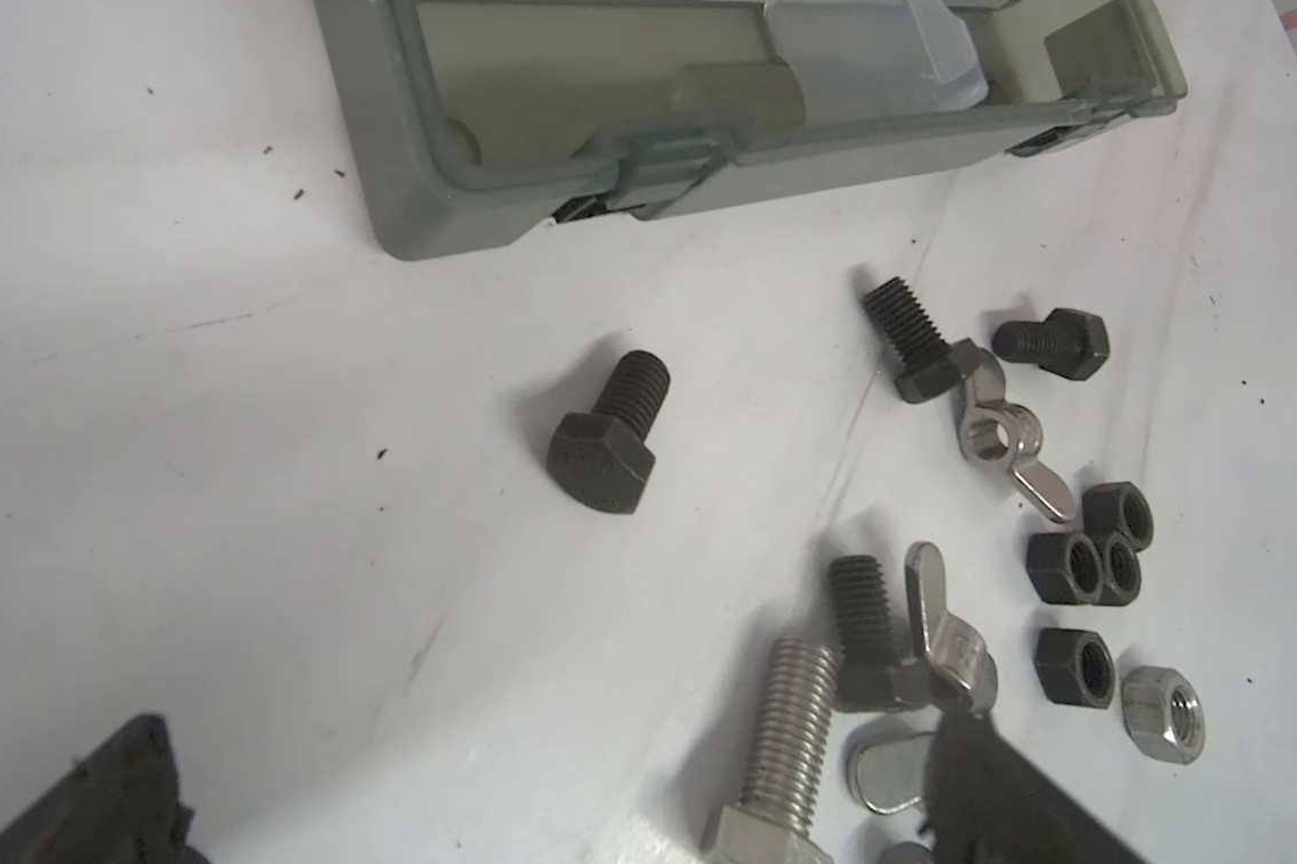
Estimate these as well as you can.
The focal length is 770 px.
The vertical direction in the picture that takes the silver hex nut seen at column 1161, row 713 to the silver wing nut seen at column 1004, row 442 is up.
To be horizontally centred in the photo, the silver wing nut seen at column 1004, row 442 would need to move left.
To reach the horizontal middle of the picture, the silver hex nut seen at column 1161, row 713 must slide left.
